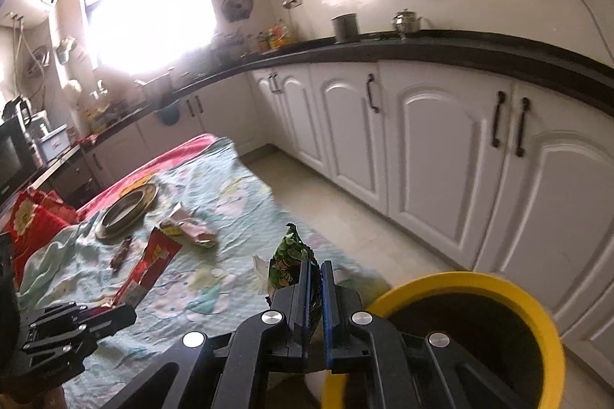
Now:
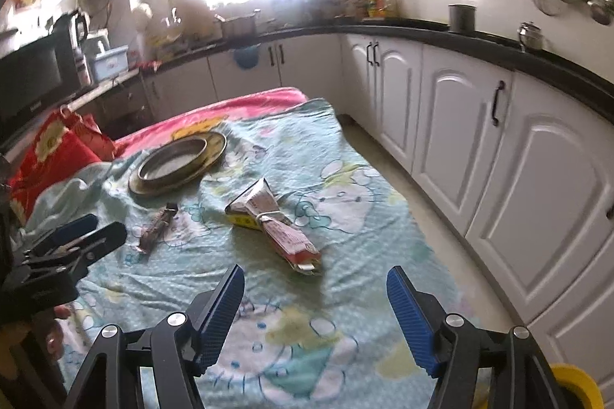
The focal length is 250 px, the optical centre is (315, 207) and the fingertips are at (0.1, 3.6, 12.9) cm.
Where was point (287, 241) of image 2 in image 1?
[193, 231]
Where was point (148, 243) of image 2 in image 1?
[116, 264]
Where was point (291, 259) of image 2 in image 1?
[195, 239]
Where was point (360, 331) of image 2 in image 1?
[239, 269]
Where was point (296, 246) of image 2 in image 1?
[198, 232]
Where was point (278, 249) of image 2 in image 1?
[189, 237]
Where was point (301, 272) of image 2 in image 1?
[201, 244]
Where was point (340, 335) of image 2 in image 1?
[226, 274]
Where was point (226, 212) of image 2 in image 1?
[160, 228]
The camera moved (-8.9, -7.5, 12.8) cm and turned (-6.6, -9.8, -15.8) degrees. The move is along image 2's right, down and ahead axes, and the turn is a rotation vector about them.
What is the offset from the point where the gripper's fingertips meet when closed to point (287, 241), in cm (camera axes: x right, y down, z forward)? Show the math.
Same point in image 1: (193, 231)
Lens distortion: small
With the camera's turn undone = (193, 231) rotated by (6.6, 9.8, 15.8) degrees = (244, 175)
Parallax in y = 175 − 241 = -66 px
Pixels from centre = 175 − 207 = -32 px
Depth = (focal length × move down − pixels from centre × move ahead) ÷ parallax = (250 × (-7.5) − (-32) × 12.8) ÷ (-66) = (-1875 − (-409.6)) ÷ (-66) = -1465.4 ÷ (-66) = 22.2 cm
Right of the camera = (x − centre x) × depth ÷ focal length = (287 − 315) × 22.2 ÷ 250 = -2.5 cm
Down from the camera = (y − centre y) × depth ÷ focal length = (241 − 207) × 22.2 ÷ 250 = 3.0 cm
Offset = (right, down, depth) − fingertips = (-2.5, 3.0, 22.2) − (0.1, 3.6, 12.9) = (-2.6, -0.6, 9.3) cm
Between the fingers? no
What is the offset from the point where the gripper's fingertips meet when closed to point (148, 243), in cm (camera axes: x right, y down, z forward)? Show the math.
Same point in image 1: (116, 264)
Lens distortion: too large to triangulate
Estimated depth ≈ 25.1 cm
Right of the camera ≈ -20.3 cm
Down from the camera ≈ 4.3 cm
Offset = (right, down, depth) − fingertips = (-20.3, 4.3, 25.1) − (0.1, 3.6, 12.9) = (-20.4, 0.7, 12.2) cm
Between the fingers? no
